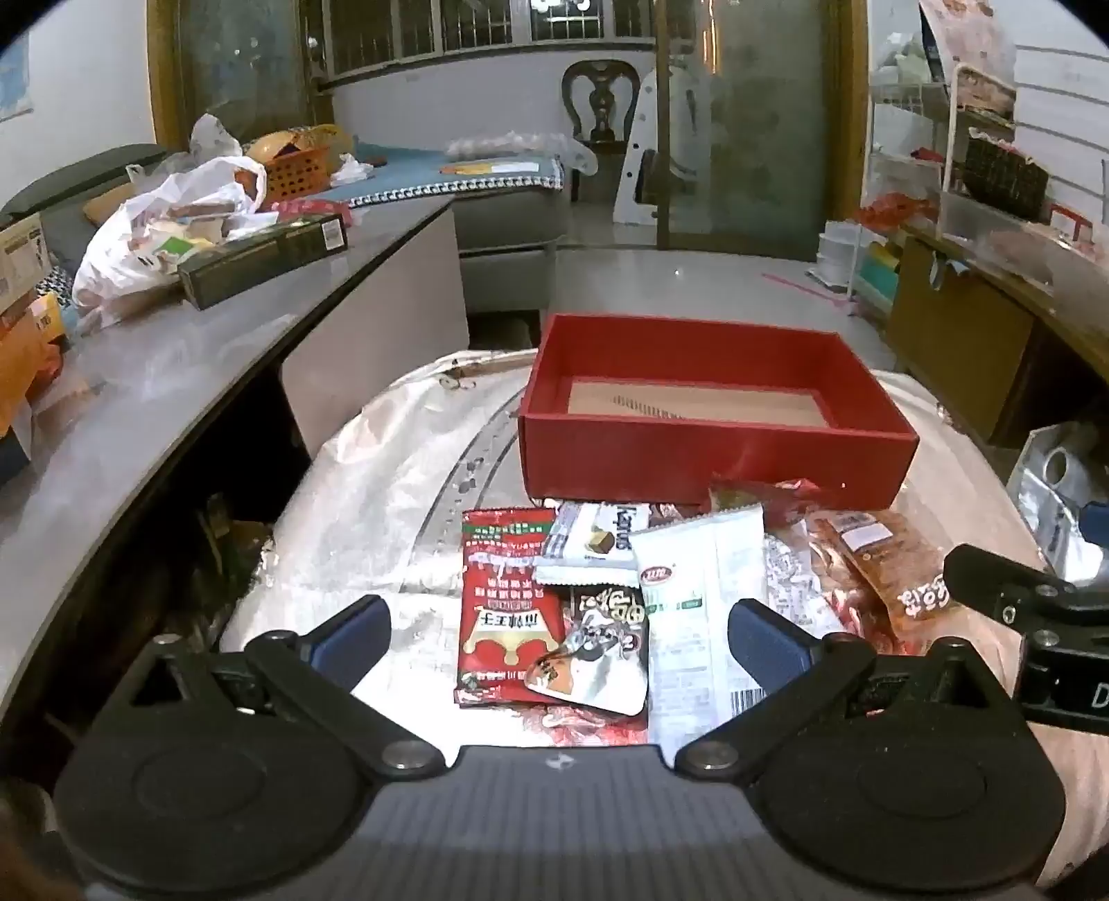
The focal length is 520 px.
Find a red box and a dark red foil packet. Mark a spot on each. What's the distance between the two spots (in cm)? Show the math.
Red box: at (671, 427), depth: about 31.3 cm
Dark red foil packet: at (510, 617), depth: about 27.7 cm
Offset across the image: about 14.5 cm
Depth offset = 31.3 - 27.7 = 3.6 cm
Distance = sqrt(offset across the image^2 + depth offset^2) = sqrt(14.5^2 + 3.6^2) = 14.9 cm
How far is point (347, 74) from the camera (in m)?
2.30
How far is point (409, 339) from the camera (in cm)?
61.5
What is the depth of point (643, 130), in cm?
184.6
